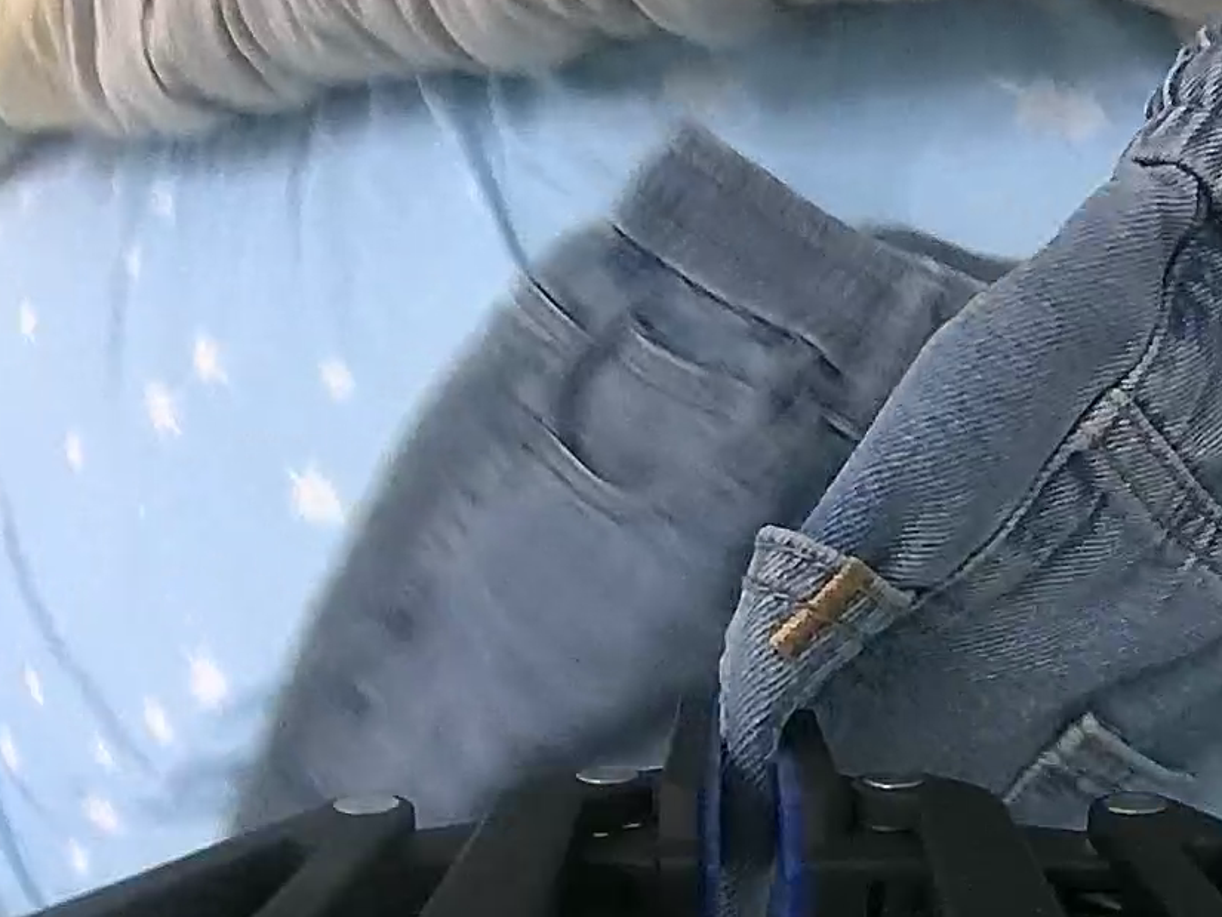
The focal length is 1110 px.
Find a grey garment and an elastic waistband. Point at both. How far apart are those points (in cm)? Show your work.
Grey garment: at (535, 585), depth: about 34.0 cm
Elastic waistband: at (717, 218), depth: about 33.5 cm
Offset in the image plane: about 12.7 cm
Depth offset = 34.0 - 33.5 = 0.5 cm
Distance = sqrt(offset in the image plane^2 + depth offset^2) = sqrt(12.7^2 + 0.5^2) = 12.7 cm
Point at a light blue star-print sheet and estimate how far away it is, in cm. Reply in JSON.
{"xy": [125, 391], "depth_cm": 55.7}
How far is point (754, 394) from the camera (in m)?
0.318
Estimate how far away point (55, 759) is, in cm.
51.3
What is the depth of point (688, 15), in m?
0.350
